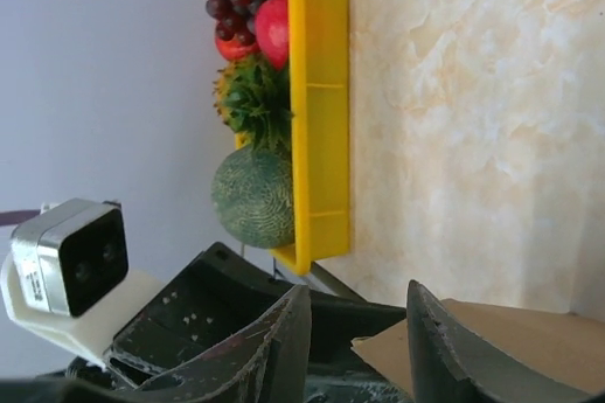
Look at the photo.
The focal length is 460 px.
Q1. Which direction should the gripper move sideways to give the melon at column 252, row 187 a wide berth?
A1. right

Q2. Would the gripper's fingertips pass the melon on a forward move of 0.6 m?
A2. yes

